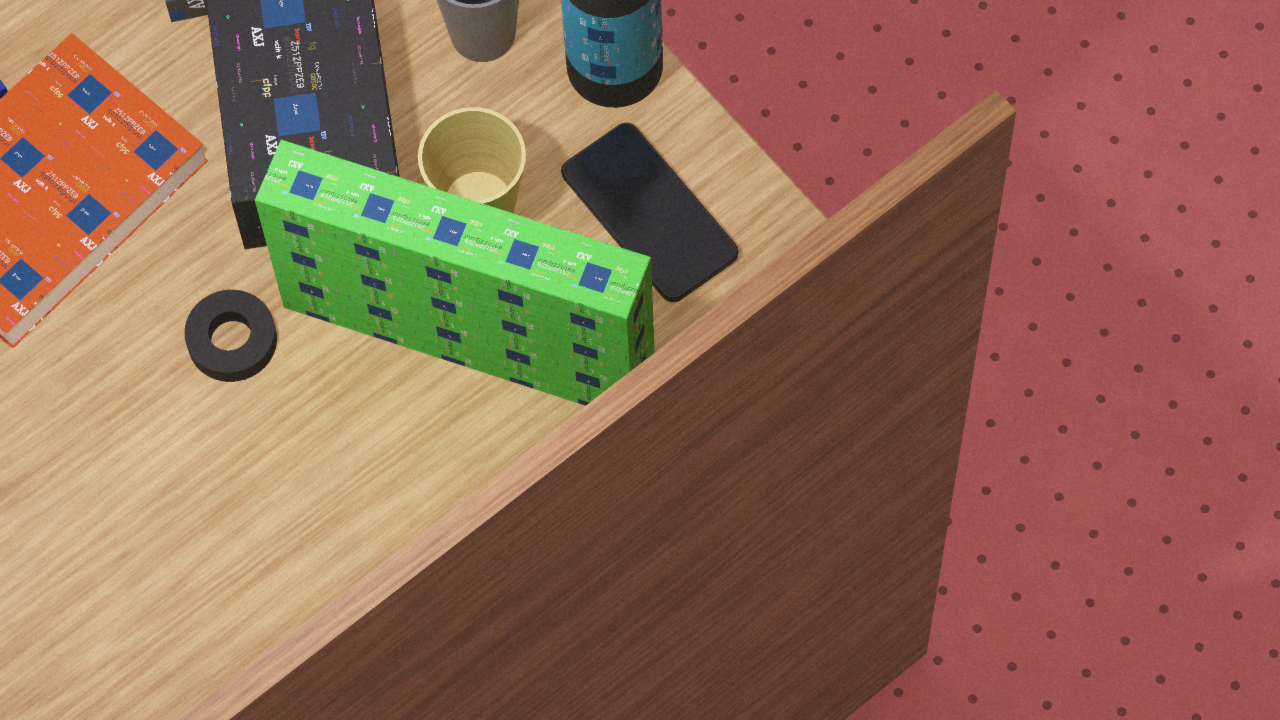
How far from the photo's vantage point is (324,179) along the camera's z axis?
269.7cm

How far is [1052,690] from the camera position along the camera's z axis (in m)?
3.501

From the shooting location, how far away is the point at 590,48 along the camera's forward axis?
284.8 cm

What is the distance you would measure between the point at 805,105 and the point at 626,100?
833 mm

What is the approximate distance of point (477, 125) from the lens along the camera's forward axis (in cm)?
285.6

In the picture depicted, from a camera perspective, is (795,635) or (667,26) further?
(667,26)

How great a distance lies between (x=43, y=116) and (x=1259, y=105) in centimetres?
135.5

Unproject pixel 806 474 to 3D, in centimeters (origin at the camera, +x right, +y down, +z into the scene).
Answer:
(12.3, 8.5, 277.6)

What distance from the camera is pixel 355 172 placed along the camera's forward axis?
269.9cm

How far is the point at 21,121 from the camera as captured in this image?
9.531 feet

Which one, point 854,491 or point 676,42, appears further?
point 676,42

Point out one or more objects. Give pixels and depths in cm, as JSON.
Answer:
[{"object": "box", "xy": [454, 276], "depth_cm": 269.2}, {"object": "phone", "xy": [650, 211], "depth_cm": 289.0}]

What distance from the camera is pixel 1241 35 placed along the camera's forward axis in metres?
3.758

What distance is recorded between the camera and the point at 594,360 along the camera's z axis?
2.746 metres

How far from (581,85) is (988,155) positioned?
1.691ft

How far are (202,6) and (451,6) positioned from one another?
226mm

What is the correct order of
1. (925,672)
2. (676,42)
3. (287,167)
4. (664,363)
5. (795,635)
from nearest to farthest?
(664,363), (287,167), (795,635), (925,672), (676,42)

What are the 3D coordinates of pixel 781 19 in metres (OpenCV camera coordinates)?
(0.142, -0.342, 3.775)
